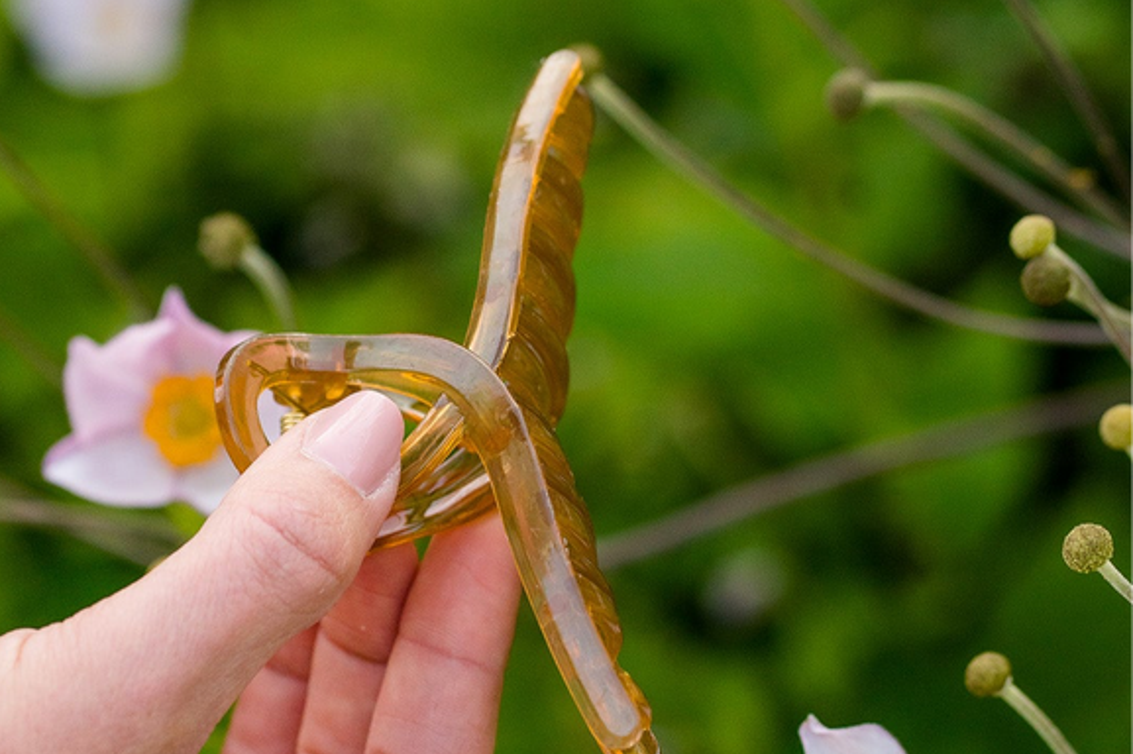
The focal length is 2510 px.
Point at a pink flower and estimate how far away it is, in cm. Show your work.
Pixel: (148, 415)
Opposite edges: (108, 505), (193, 315)
Span in pixels = √((193 − 108)² + (505 − 315)²) = 208 px
Physical span ≈ 4.0 cm
Distance = focal length × physical span / span in pixels = 2510 × 4.0 / 208 = 48.3 cm
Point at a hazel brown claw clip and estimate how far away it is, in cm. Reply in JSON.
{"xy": [487, 405], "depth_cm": 37.7}
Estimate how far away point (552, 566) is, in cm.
37.4
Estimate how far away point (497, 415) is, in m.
0.377
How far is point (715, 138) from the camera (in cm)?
70.8
